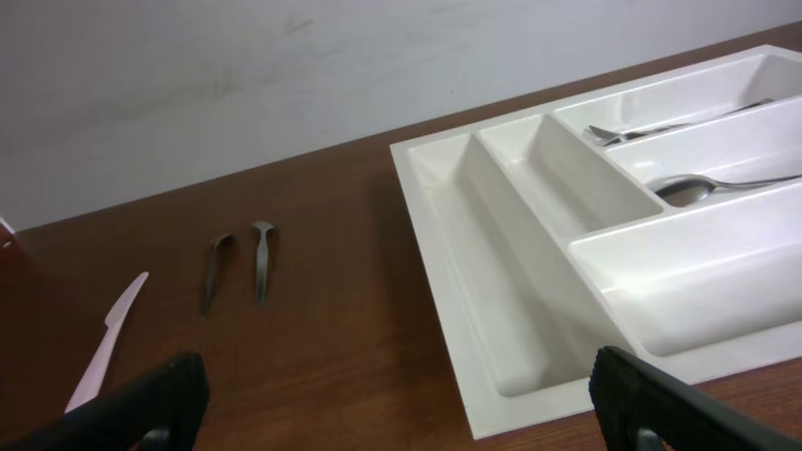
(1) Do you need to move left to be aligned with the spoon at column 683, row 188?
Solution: no
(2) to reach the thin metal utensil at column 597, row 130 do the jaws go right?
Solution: yes
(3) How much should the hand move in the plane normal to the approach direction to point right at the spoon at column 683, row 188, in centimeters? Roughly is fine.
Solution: In the gripper's frame, pointing the fingers straight at the spoon at column 683, row 188 calls for a shift of 24 centimeters to the right and 5 centimeters down.
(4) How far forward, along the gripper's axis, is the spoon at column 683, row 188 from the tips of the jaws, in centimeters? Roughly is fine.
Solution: 26 centimeters along the approach axis.
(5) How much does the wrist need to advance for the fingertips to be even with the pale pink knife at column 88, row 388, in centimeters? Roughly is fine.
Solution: Approximately 17 centimeters.
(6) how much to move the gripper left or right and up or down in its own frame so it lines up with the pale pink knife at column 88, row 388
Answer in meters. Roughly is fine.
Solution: You'd move 0.26 meters to the left and 0.19 meters down.
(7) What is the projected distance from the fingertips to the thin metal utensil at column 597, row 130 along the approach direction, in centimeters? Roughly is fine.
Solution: It's 38 centimeters.
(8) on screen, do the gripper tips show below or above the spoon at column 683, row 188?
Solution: In the camera image, the gripper tips are below the spoon at column 683, row 188.
